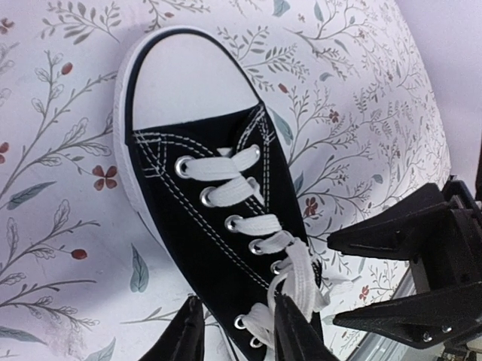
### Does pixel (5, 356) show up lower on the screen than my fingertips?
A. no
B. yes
B

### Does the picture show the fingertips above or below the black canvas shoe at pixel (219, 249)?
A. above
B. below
B

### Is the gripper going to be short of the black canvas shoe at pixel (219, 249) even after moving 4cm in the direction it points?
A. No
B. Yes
A

